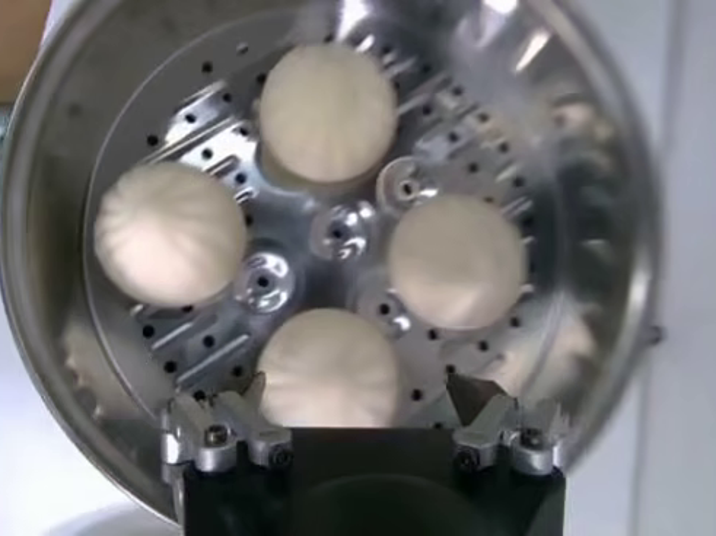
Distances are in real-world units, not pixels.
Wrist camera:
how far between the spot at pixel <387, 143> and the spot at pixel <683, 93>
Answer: The actual distance between the spot at pixel <387, 143> and the spot at pixel <683, 93> is close to 39.9 centimetres.
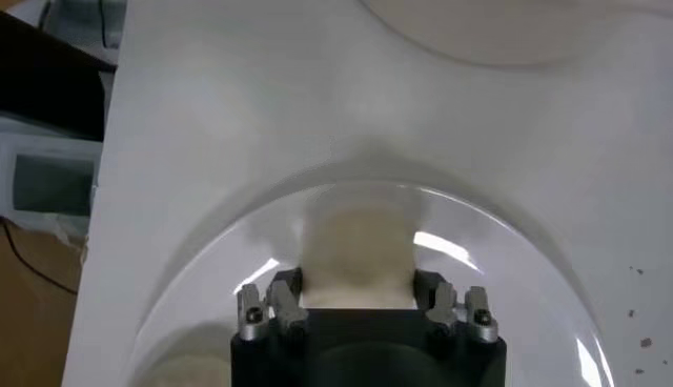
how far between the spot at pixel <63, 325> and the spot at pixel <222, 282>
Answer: The actual distance between the spot at pixel <63, 325> and the spot at pixel <222, 282> is close to 98.3 centimetres.
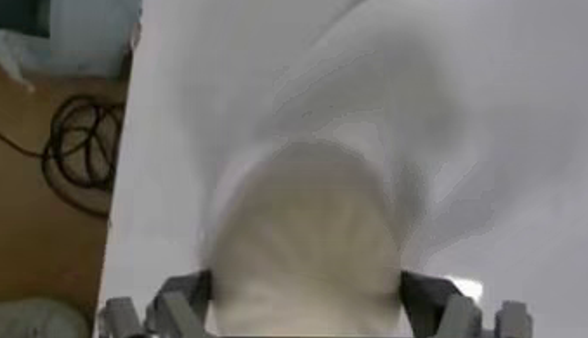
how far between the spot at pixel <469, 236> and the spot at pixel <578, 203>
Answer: The actual distance between the spot at pixel <469, 236> and the spot at pixel <578, 203> is close to 4.7 centimetres.
